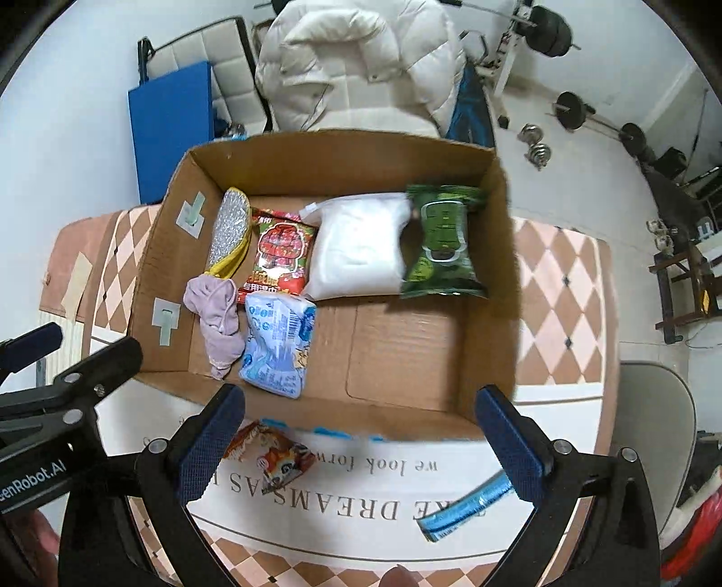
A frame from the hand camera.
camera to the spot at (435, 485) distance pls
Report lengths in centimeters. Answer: Approximately 27.5 cm.
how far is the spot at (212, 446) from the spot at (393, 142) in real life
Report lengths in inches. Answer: Approximately 10.5 in.
